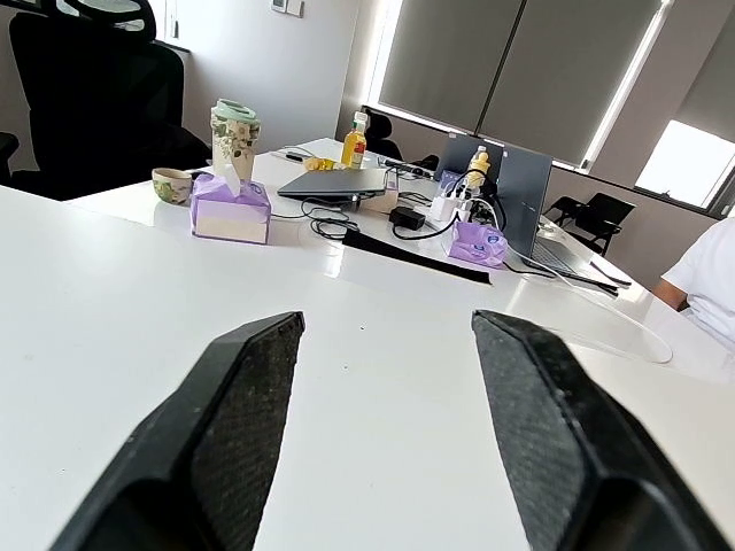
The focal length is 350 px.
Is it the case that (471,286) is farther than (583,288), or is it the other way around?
(583,288)

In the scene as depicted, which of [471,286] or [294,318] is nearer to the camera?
[294,318]

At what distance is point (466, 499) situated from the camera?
24.7 centimetres

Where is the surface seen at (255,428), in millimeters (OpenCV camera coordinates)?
(-25, 27, 71)

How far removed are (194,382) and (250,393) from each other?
0.036 feet

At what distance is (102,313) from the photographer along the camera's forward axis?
303 millimetres

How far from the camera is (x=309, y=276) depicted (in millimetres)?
470

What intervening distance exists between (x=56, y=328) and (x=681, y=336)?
36.97 inches

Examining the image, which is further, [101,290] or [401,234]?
[401,234]

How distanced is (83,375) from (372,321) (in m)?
0.264

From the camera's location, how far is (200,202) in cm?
46.5

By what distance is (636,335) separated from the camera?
62.2cm

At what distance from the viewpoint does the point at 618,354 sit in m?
0.537

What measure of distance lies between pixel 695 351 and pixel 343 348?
67.4cm

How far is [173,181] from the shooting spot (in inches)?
21.13

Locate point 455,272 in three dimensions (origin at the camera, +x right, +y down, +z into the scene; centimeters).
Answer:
(13.9, -4.7, 63.6)

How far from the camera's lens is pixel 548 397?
61 millimetres

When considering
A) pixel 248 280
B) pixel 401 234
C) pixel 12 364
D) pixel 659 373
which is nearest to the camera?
pixel 12 364

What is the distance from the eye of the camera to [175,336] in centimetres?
30.4

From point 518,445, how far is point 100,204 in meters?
0.606

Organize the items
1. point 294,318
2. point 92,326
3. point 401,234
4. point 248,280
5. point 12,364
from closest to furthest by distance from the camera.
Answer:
point 294,318 → point 12,364 → point 92,326 → point 248,280 → point 401,234

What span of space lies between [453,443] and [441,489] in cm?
4.5

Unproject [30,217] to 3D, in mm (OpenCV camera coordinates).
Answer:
(-404, -94, 400)
